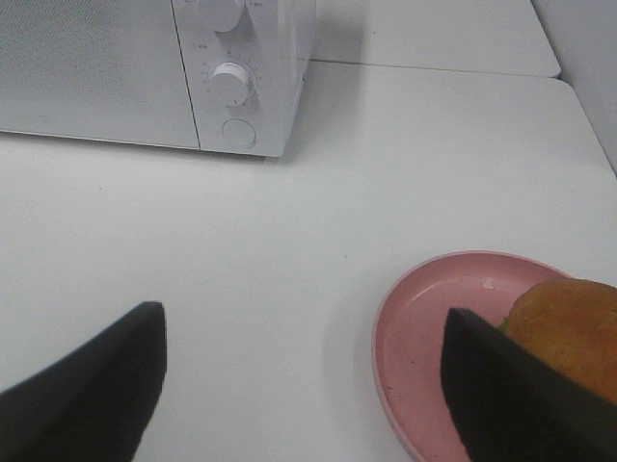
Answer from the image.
In camera coordinates, the round pink plate at (x=425, y=317) has a depth of 39.6 centimetres.
The range from the camera to the spot at pixel (x=26, y=410) is 7.5 centimetres.
Measured from the camera, the closer of the spot at pixel (x=488, y=254) and the spot at pixel (x=71, y=190) is the spot at pixel (x=488, y=254).
